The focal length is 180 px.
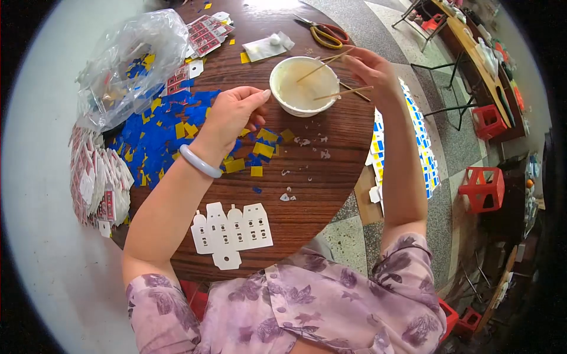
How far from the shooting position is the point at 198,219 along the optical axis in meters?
0.32

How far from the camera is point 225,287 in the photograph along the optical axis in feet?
0.84

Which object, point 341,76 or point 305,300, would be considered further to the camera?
point 341,76

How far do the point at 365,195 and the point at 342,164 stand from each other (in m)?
0.32

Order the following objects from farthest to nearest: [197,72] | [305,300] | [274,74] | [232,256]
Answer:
[197,72]
[232,256]
[274,74]
[305,300]

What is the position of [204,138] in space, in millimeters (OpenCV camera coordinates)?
(-101, -47, 225)

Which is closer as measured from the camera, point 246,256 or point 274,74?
point 274,74

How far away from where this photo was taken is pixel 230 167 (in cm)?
32.6

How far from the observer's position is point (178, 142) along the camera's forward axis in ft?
1.08

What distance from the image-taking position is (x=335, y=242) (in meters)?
1.00

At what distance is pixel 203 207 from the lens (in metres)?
0.32

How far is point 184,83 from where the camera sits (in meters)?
0.34

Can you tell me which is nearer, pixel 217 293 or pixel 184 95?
pixel 217 293

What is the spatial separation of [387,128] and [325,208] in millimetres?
182

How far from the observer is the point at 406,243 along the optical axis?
0.23 metres

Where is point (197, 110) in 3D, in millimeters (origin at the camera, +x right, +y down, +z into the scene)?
(-172, -132, 338)

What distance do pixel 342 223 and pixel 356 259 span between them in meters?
0.27

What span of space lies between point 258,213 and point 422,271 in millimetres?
291

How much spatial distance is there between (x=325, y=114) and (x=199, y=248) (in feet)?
1.19

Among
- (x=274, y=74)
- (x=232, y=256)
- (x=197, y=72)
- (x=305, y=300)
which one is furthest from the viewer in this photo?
(x=197, y=72)

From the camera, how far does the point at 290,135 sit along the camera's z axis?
1.093ft

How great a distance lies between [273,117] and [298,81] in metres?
0.09

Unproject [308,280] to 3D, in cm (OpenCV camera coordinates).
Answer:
(5.0, 18.7, 27.4)
